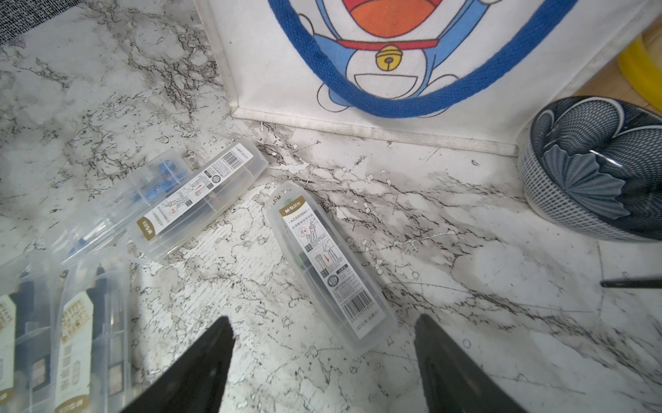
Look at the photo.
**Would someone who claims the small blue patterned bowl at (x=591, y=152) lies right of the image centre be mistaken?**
no

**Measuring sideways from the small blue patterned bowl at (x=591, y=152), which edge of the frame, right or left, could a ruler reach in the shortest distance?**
right

